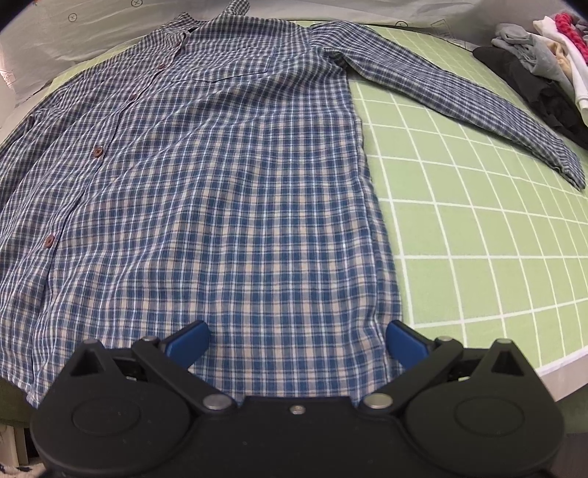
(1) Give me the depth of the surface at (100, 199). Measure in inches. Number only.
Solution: 7
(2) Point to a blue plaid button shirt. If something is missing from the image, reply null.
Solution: (228, 177)
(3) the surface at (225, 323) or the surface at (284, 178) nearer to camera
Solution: surface at (225, 323)
